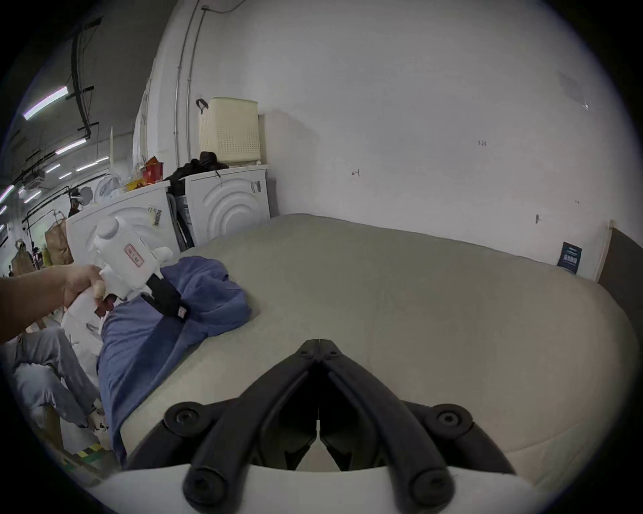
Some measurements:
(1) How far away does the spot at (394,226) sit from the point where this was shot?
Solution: About 94.6 centimetres from the camera.
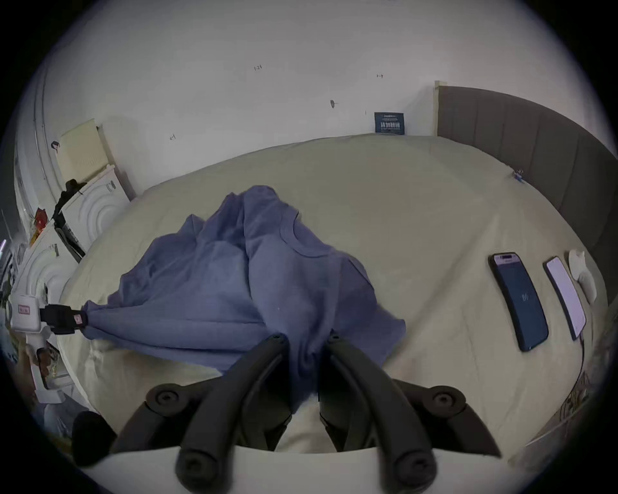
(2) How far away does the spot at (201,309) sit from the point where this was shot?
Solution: About 17.1 centimetres from the camera.
